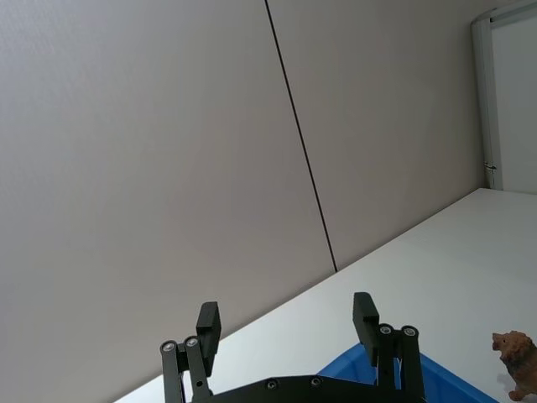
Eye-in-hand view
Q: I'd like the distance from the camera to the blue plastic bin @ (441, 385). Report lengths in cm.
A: Roughly 28.6 cm from the viewpoint.
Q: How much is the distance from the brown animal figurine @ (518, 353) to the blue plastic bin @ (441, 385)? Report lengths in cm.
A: 7.5 cm
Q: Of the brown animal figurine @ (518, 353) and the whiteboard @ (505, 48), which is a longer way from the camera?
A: My answer is the whiteboard.
